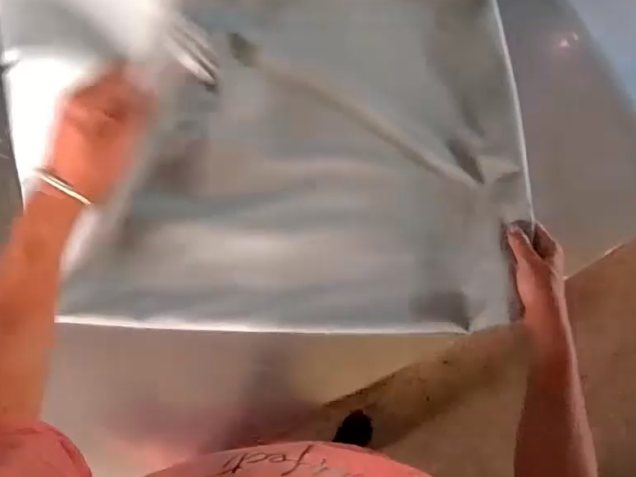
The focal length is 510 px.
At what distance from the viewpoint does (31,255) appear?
1.065 ft

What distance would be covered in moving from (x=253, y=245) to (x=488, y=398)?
1.017m

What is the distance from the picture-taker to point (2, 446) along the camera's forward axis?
0.775 ft

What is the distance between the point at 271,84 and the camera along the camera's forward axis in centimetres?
57.4

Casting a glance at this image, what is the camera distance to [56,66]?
42.5 cm

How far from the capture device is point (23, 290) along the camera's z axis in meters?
0.314

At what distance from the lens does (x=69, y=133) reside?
32.5 centimetres

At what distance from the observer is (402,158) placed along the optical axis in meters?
0.573

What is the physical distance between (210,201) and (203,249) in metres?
0.056

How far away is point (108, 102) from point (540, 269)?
436 mm

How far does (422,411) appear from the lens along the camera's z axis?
133.9 centimetres

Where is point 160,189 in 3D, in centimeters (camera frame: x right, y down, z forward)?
(-17.2, -5.5, 53.4)

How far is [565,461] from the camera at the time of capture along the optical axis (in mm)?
370

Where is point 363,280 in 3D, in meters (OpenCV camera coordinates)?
(0.048, 0.044, 0.531)

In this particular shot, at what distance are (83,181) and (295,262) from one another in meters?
0.253

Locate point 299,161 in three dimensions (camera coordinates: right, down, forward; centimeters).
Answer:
(-2.0, -8.7, 56.3)
